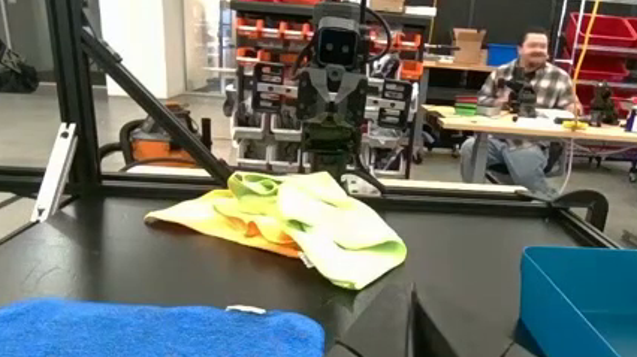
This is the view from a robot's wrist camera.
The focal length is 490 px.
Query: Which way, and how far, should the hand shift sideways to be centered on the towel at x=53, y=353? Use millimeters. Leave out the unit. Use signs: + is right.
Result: -240
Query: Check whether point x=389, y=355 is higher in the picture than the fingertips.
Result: no
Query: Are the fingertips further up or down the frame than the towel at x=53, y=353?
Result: up
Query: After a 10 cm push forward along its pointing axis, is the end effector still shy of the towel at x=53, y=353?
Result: yes
